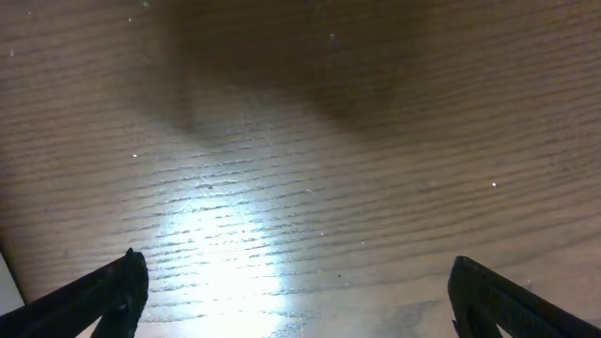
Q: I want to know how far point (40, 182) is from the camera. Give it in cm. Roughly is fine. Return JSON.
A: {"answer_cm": 14}
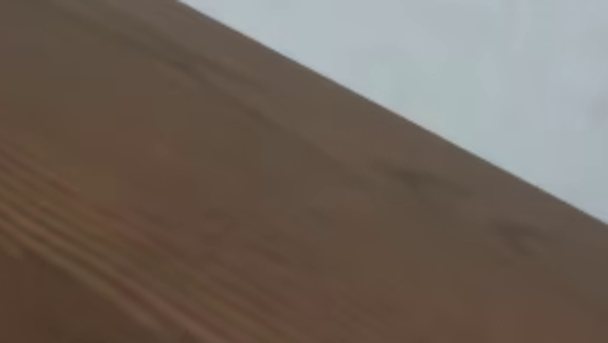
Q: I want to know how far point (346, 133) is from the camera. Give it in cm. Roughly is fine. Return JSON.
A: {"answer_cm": 56}
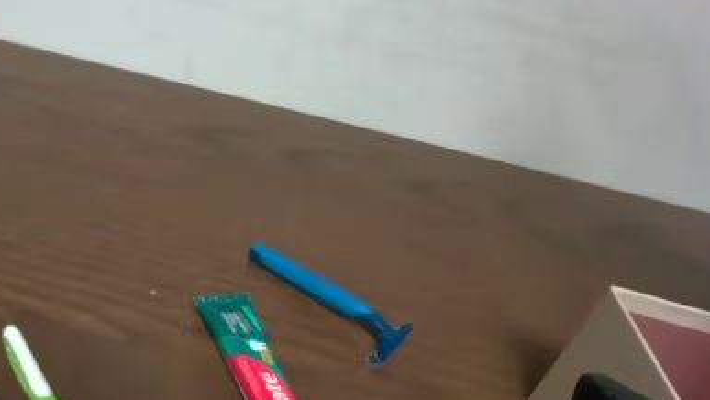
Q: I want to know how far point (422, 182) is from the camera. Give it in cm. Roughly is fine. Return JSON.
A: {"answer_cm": 57}
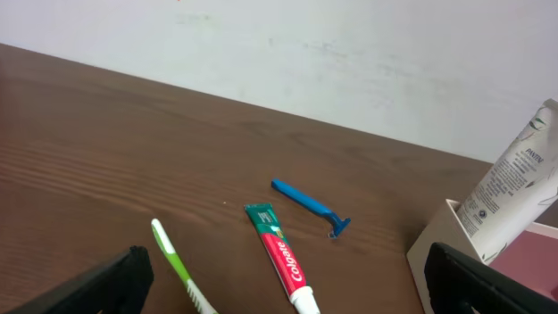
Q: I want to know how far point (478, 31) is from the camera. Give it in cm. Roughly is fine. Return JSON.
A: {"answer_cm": 51}
